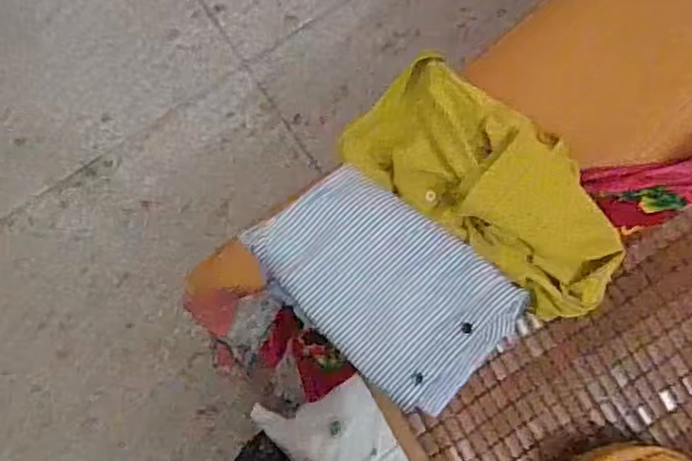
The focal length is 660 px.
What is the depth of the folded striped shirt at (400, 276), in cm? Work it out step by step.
Edges: (296, 199), (481, 365)
Physical size ~ 26.6 cm
Size in pixels = sqrt((481 - 296)**2 + (365 - 199)**2) = 249 px
Depth = focal length * physical size / size in pixels = 660 * 26.6 / 249 = 70.5 cm
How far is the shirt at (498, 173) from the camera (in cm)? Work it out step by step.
Edges: (380, 96), (611, 280)
Physical size ~ 33.0 cm
Size in pixels = sqrt((611 - 380)**2 + (280 - 96)**2) = 295 px
Depth = focal length * physical size / size in pixels = 660 * 33.0 / 295 = 73.8 cm
